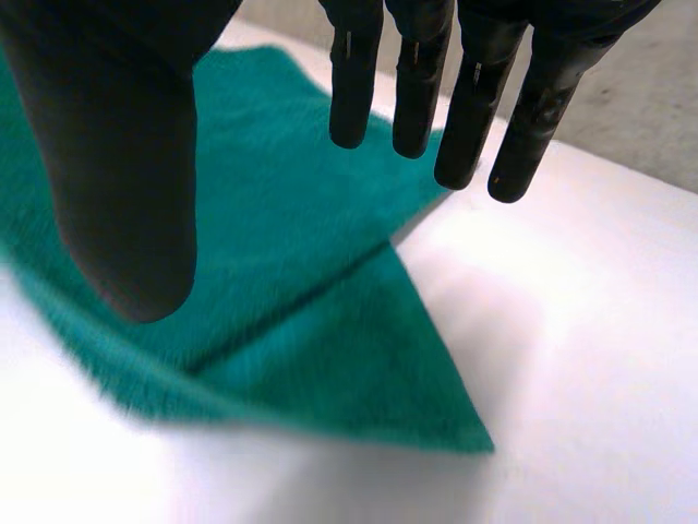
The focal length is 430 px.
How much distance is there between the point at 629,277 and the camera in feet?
1.173

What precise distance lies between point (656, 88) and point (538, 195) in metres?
0.244

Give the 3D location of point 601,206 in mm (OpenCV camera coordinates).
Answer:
(273, -55, 454)

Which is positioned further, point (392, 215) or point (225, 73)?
point (225, 73)

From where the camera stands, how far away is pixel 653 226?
442mm

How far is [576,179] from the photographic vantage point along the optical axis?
1.655ft

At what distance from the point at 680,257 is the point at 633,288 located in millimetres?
103

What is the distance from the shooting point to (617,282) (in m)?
0.350

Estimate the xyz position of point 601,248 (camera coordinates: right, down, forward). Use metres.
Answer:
(0.232, -0.009, 0.387)

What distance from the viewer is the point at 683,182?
0.542 metres

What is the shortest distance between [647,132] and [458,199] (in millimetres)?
330

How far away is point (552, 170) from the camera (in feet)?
1.682

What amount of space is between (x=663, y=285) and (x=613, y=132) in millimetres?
296

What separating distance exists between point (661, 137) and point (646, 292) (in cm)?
30.6

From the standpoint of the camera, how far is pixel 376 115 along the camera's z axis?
556 mm

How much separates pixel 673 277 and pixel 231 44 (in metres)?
0.691

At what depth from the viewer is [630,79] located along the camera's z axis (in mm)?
536

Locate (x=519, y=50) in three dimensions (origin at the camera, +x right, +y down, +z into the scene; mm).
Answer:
(245, -292, 599)

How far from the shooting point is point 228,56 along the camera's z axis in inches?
23.76
